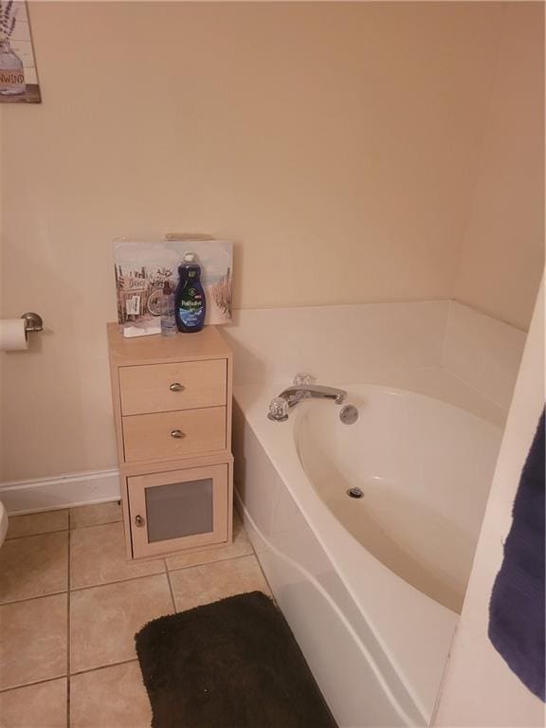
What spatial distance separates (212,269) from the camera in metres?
1.71

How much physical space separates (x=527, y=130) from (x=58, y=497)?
207 centimetres

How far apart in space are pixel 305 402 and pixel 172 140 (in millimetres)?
949

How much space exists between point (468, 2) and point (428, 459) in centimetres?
155

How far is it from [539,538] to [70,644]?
4.56ft

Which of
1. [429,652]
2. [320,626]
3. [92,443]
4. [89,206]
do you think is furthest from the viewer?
[92,443]

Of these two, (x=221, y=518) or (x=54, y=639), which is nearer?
(x=54, y=639)

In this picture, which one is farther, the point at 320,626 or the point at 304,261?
the point at 304,261

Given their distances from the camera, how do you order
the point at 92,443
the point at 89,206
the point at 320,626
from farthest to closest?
the point at 92,443
the point at 89,206
the point at 320,626

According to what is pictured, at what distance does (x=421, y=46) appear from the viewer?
1.71 metres

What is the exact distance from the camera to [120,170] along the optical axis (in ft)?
5.17

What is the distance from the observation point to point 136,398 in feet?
4.91

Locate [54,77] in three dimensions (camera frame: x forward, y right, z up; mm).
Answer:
(1437, -610, 800)

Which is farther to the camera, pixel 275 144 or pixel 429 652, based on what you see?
pixel 275 144

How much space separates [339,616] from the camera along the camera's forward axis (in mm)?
1138

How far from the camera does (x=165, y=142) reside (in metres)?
1.58

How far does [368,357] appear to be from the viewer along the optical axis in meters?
2.09

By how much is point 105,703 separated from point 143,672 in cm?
11

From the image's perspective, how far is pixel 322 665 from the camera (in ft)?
4.10

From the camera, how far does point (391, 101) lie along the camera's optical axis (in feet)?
5.73

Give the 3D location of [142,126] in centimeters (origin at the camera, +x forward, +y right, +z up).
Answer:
(155, -39, 71)

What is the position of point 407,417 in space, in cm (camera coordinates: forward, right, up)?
(192, 50, -20)

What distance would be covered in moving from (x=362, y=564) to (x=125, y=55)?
1.50 metres
